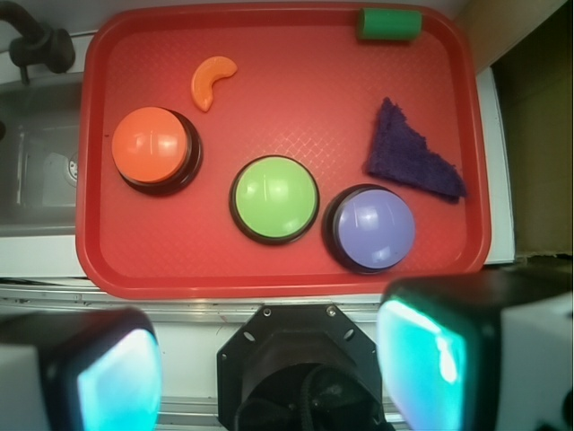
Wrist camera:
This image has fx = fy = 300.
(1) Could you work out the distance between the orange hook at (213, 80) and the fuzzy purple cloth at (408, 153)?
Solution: Approx. 20.7 cm.
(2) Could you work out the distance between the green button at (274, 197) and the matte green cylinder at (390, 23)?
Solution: Approx. 21.8 cm.
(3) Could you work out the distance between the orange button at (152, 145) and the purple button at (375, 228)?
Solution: Approx. 21.1 cm.
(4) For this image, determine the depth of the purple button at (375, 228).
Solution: Approx. 26.3 cm.
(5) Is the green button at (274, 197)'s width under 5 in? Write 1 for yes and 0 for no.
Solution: 1
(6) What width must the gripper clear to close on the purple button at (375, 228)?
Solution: Approx. 8.1 cm.
